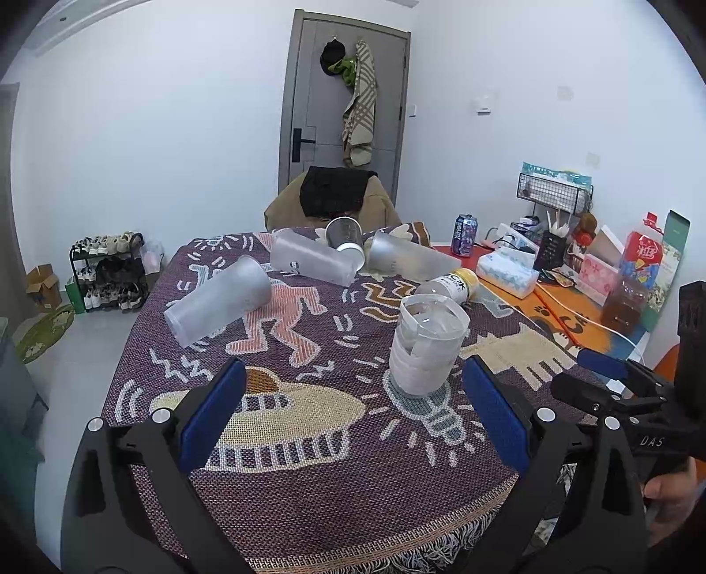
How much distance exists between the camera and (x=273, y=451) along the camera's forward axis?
21.1cm

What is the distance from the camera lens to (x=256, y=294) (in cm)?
37.5

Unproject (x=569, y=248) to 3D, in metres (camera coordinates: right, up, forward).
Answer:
(0.718, 0.113, 0.683)

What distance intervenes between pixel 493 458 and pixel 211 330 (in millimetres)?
384

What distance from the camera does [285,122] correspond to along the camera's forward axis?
1.551m

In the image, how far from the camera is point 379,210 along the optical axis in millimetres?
1070

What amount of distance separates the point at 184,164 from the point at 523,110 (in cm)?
197.3

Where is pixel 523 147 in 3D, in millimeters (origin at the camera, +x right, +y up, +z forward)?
(754, 600, 915)

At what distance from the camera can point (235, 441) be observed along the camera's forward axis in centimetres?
21.1

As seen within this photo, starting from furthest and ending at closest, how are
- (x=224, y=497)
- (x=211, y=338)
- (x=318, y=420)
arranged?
(x=211, y=338) > (x=318, y=420) > (x=224, y=497)

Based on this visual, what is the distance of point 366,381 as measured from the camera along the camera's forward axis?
1.006 feet

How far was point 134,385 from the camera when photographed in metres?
0.219

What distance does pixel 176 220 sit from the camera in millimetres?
1570

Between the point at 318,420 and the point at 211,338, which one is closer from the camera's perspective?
the point at 318,420

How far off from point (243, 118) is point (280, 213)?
35.39 inches

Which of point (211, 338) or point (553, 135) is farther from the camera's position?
point (553, 135)

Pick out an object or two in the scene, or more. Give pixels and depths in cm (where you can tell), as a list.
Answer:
- chair (380, 205): 106.7 cm
- pale floor (76, 366)
- grey door (344, 99): 160.2 cm
- clear cup (429, 343)
- shoe rack (109, 274)
- cardboard box (42, 287)

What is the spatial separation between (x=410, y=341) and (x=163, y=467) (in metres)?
0.228
